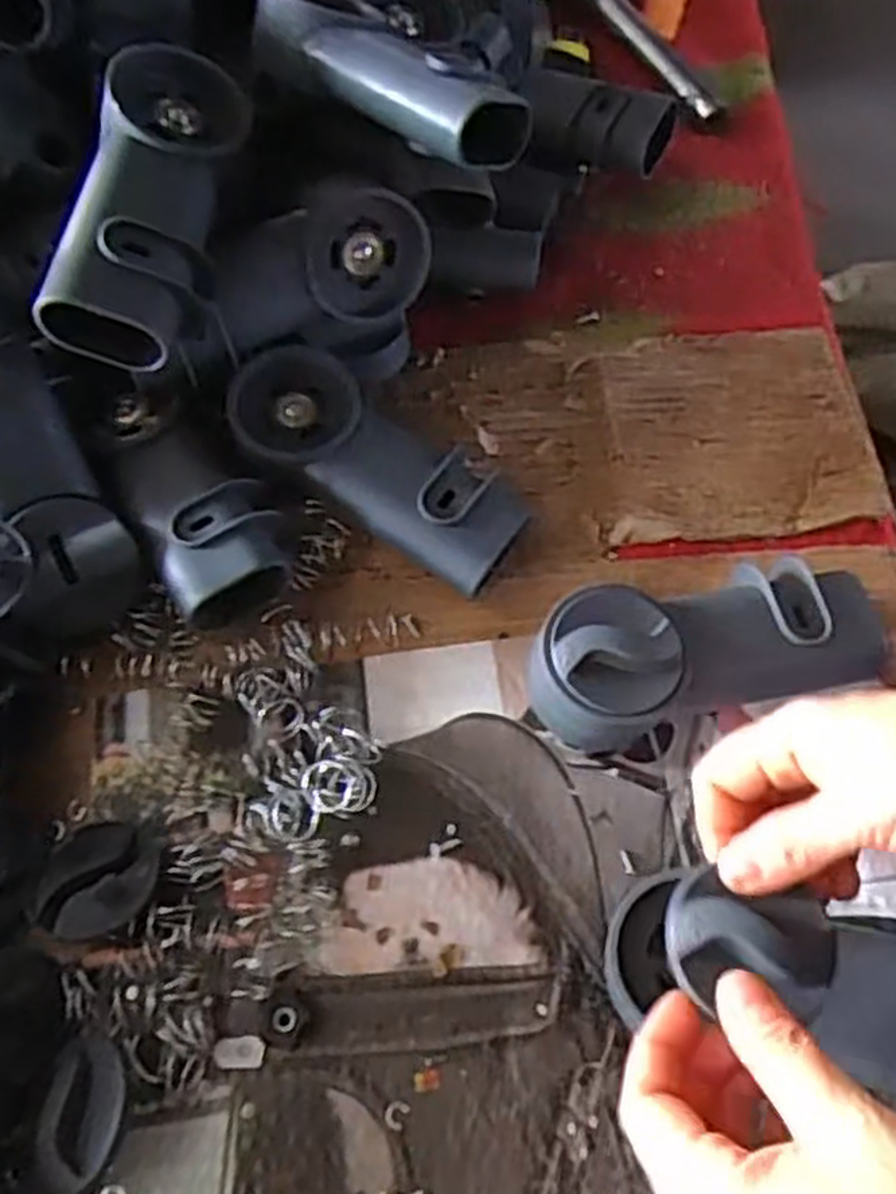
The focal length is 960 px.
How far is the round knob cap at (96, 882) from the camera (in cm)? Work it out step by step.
Edge pixels: (39, 882), (157, 882)
True size ≈ 5.2 cm
Apparent size = 157 - 39 = 118 px
Distance from the camera = focal length × true size / apparent size = 960 × 5.2 / 118 = 42.3 cm
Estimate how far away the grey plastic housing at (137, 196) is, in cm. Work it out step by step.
Edge pixels: (193, 53), (91, 360)
True size ≈ 14.8 cm
Apparent size = √((193 - 91)² + (360 - 53)²) = 324 px
Distance from the camera = focal length × true size / apparent size = 960 × 14.8 / 324 = 43.9 cm
